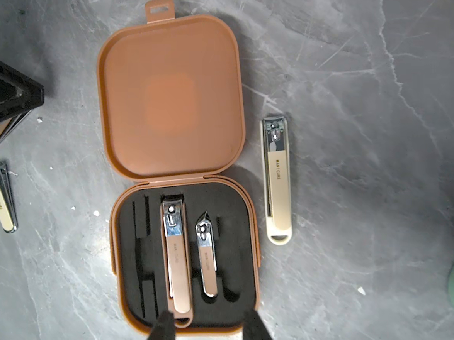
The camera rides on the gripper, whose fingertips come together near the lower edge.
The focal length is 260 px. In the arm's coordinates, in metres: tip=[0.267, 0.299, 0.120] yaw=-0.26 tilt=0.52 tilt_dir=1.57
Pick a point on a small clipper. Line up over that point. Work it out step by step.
Small clipper: at (275, 145)
Where the gripper would land: (213, 259)
Error right in the image ~ 0.043 m
Error up in the image ~ 0.078 m
Image right, in the arm's axes = (cos(yaw), sin(yaw)) = (cos(-0.26), sin(-0.26)) = (0.966, -0.257)
Image up, in the arm's axes = (-sin(yaw), cos(yaw)) = (0.257, 0.966)
Move = error right * image right + error up * image up = 0.043 * (0.966, -0.257) + 0.078 * (0.257, 0.966) = (0.062, 0.064) m
Goal = tip + move = (0.267, 0.299) + (0.062, 0.064) = (0.329, 0.363) m
Length of the move = sqrt(0.062**2 + 0.064**2) = 0.089 m
Lined up already (within 0.02 m)? 0.089 >= 0.02, so no
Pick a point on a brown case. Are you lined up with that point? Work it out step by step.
Brown case: at (167, 65)
Where the gripper would land: (213, 259)
Error right in the image ~ -0.034 m
Error up in the image ~ 0.131 m
Image right, in the arm's axes = (cos(yaw), sin(yaw)) = (cos(-0.26), sin(-0.26)) = (0.966, -0.257)
Image up, in the arm's axes = (-sin(yaw), cos(yaw)) = (0.257, 0.966)
Move = error right * image right + error up * image up = -0.034 * (0.966, -0.257) + 0.131 * (0.257, 0.966) = (0.001, 0.135) m
Goal = tip + move = (0.267, 0.299) + (0.001, 0.135) = (0.268, 0.434) m
Length of the move = sqrt(0.001**2 + 0.135**2) = 0.135 m
Lined up (within 0.02 m)? 0.135 >= 0.02, so no
